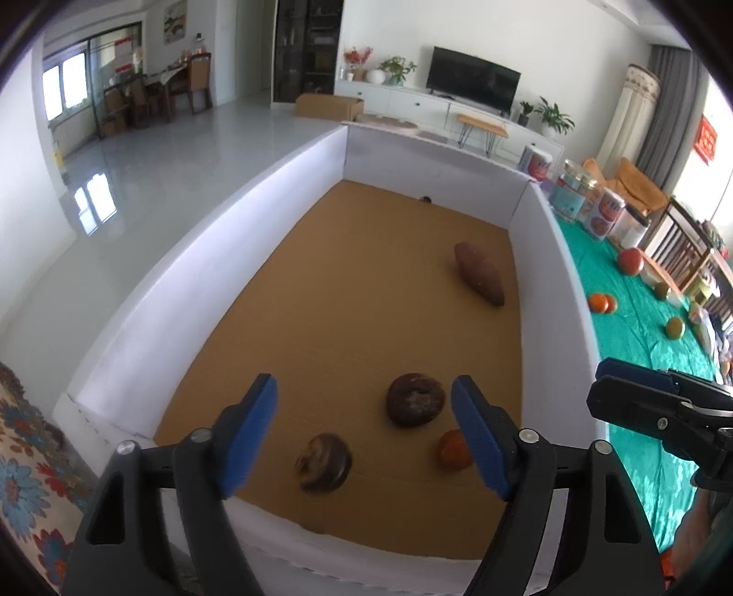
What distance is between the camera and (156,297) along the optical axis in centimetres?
15.2

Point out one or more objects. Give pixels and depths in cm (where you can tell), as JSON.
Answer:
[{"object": "red tomato", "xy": [630, 261]}, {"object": "long reddish-brown sweet potato", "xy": [480, 278], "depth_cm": 29.1}, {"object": "white-walled box", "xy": [257, 201], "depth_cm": 23.7}, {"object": "small orange fruit", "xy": [453, 449], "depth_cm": 16.8}]

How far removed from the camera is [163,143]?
6.760 feet

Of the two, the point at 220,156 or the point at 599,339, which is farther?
the point at 220,156

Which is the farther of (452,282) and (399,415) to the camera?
(452,282)

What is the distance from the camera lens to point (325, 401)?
21.0 centimetres

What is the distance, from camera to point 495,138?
7.146 feet

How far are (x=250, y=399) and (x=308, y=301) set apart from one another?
0.604 feet

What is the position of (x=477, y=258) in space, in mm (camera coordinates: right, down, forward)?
(128, -50, 297)

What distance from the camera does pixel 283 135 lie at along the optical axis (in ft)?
6.777

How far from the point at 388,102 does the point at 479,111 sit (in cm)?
89.7

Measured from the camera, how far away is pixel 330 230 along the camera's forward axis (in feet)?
1.118

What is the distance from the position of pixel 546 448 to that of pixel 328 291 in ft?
0.790

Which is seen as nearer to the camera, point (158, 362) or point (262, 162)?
point (158, 362)

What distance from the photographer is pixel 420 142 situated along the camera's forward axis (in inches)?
14.06

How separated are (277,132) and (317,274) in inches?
96.29

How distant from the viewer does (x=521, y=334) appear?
0.274m

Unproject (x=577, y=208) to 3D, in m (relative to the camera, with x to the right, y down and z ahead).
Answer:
(0.465, -0.206, 0.458)
